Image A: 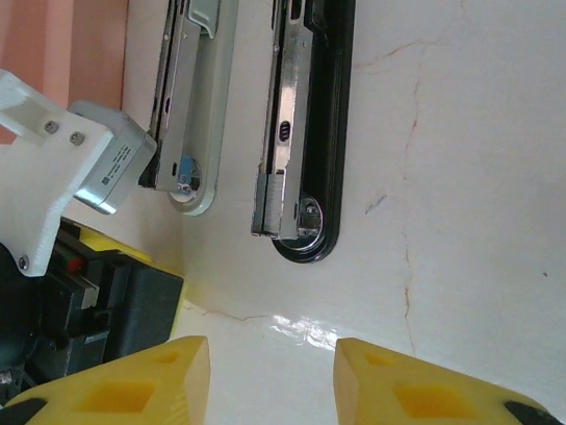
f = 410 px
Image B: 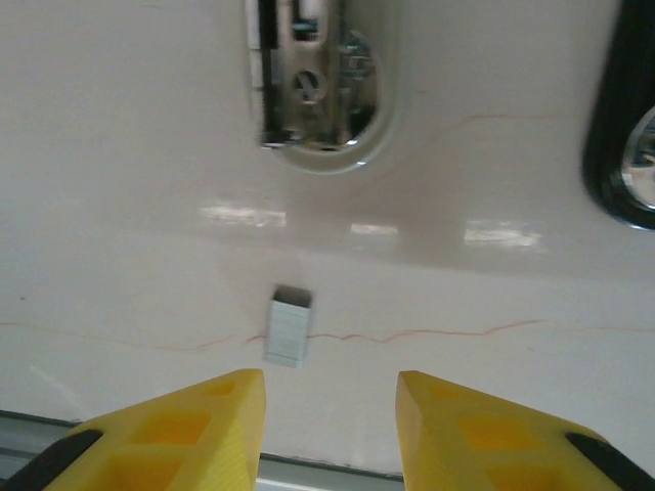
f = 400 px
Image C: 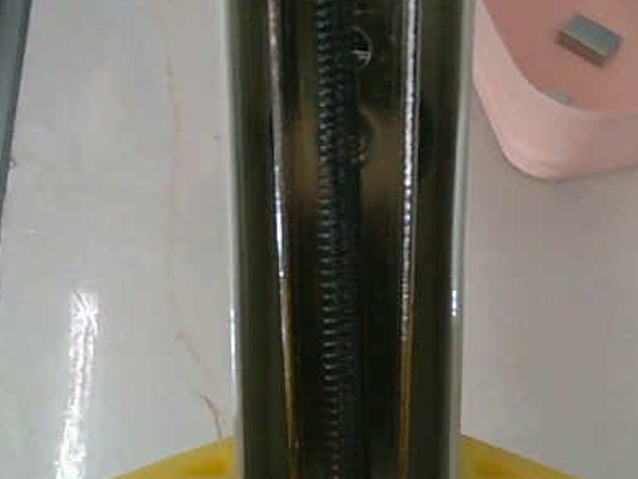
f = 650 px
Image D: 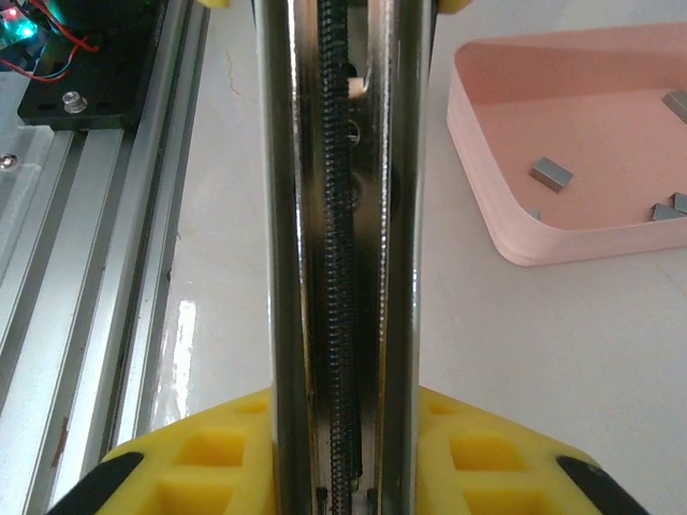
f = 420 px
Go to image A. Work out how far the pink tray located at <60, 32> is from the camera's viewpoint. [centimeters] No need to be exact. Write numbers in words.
Thirty-three centimetres
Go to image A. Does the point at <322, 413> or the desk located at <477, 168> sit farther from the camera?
The point at <322, 413>
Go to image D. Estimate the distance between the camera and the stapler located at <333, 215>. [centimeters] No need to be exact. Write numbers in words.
Six centimetres
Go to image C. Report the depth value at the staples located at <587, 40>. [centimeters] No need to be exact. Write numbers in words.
Twenty-three centimetres
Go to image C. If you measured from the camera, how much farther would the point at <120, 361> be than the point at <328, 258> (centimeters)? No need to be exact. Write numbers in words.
Thirteen centimetres
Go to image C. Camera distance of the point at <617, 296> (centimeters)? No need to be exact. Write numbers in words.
Nineteen centimetres
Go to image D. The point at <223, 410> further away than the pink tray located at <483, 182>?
No
